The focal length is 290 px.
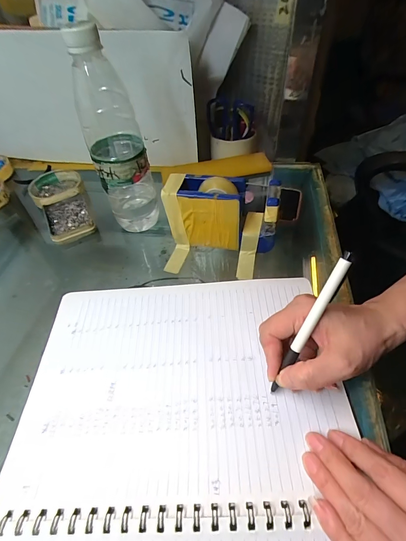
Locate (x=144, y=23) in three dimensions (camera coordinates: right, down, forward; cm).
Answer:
(-7.9, -33.4, 39.1)

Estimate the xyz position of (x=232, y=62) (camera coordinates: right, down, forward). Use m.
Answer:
(0.047, -0.328, 0.457)

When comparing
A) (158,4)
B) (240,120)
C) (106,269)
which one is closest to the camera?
(158,4)

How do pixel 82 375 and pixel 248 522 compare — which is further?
pixel 82 375

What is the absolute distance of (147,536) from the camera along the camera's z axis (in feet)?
0.646

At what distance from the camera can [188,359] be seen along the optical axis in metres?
0.283

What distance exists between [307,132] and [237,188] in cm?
37.5

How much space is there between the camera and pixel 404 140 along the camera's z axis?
0.997 metres

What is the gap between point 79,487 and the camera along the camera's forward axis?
0.221 meters

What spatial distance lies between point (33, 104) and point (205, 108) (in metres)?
0.296

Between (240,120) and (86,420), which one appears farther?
(240,120)

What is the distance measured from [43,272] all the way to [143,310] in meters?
0.418

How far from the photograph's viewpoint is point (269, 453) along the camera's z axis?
229 millimetres

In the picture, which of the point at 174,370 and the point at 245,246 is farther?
the point at 245,246

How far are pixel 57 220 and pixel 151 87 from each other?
0.242 m

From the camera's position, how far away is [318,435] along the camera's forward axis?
0.228m

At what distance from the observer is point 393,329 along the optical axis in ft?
0.774

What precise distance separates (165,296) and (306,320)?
163 mm

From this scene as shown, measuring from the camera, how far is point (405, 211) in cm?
82.2

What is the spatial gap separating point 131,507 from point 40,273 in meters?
0.540

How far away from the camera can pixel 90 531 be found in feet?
0.660

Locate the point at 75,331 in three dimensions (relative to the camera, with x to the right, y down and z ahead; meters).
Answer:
(-0.138, 0.066, 0.313)

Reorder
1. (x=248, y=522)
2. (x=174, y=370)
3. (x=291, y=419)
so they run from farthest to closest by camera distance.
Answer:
(x=174, y=370)
(x=291, y=419)
(x=248, y=522)
